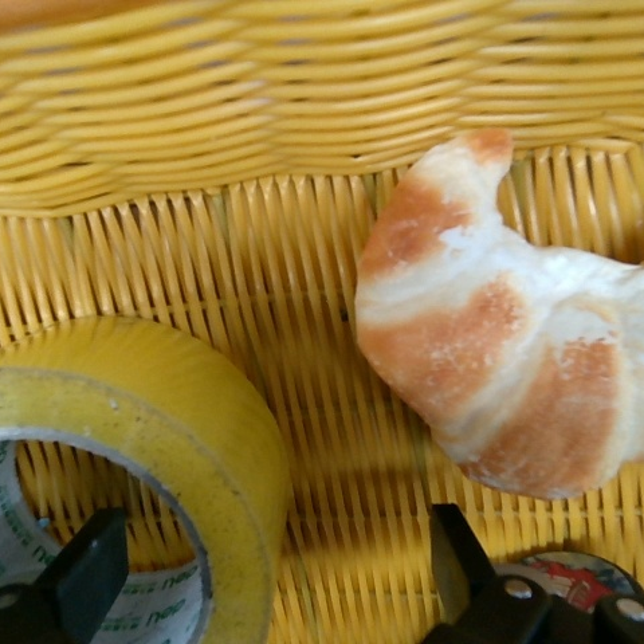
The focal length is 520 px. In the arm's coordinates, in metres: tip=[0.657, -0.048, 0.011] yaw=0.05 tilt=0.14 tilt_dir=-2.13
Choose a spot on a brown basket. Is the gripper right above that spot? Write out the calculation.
Brown basket: pixel (181, 164)
Going straight down, the gripper lands at: (280, 513)
Error right in the image ≈ -0.022 m
Error up in the image ≈ 0.106 m
Image right, in the arm's axes = (cos(yaw), sin(yaw)) = (cos(0.05), sin(0.05)) = (0.999, 0.050)
Image up, in the arm's axes = (-sin(yaw), cos(yaw)) = (-0.050, 0.999)
Move = error right × image right + error up × image up = -0.022 × (0.999, 0.050) + 0.106 × (-0.050, 0.999) = (-0.027, 0.105) m
Goal = tip + move = (0.657, -0.048) + (-0.027, 0.105) = (0.630, 0.057) m
Length of the move = √((-0.027)² + 0.105²) = 0.108 m
Lined up (within 0.02 m)? 0.108 ≥ 0.02, so no
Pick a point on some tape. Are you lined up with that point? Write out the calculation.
Tape: pixel (133, 392)
Going straight down, the gripper lands at: (280, 513)
Error right in the image ≈ -0.028 m
Error up in the image ≈ 0.053 m
Image right, in the arm's axes = (cos(yaw), sin(yaw)) = (cos(0.05), sin(0.05)) = (0.999, 0.050)
Image up, in the arm's axes = (-sin(yaw), cos(yaw)) = (-0.050, 0.999)
Move = error right × image right + error up × image up = -0.028 × (0.999, 0.050) + 0.053 × (-0.050, 0.999) = (-0.031, 0.052) m
Goal = tip + move = (0.657, -0.048) + (-0.031, 0.052) = (0.626, 0.004) m
Length of the move = √((-0.031)² + 0.052²) = 0.061 m
Lined up (within 0.02 m)? 0.061 ≥ 0.02, so no
